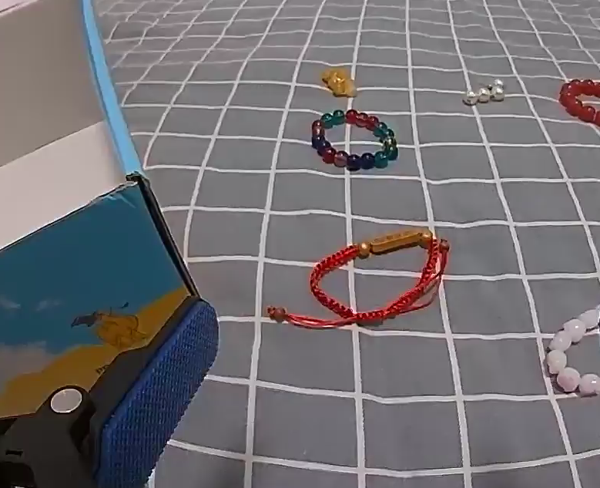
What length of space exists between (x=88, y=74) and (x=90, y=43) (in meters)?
0.131

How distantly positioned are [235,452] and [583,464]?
0.157 meters

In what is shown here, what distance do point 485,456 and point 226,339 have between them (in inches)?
5.34

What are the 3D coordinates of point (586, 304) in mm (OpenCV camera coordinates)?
(156, 39, 228)

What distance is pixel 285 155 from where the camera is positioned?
32.4cm

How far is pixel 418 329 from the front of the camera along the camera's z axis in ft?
0.775

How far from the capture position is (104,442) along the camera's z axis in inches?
2.79

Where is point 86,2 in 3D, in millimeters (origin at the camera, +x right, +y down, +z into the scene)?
(-146, -144, 256)

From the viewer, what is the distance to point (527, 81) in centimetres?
36.8

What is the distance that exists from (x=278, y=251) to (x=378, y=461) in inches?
4.99

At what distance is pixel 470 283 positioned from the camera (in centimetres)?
24.9

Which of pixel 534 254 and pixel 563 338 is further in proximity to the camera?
pixel 534 254

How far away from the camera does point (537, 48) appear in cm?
41.4

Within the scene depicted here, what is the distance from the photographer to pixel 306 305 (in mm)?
246

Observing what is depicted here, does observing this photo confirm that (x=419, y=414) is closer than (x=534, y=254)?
Yes

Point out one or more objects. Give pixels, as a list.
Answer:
- red cord bracelet (377, 279)
- pink bead bracelet (581, 360)

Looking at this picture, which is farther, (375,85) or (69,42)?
(375,85)

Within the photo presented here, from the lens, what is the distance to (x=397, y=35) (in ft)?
1.439
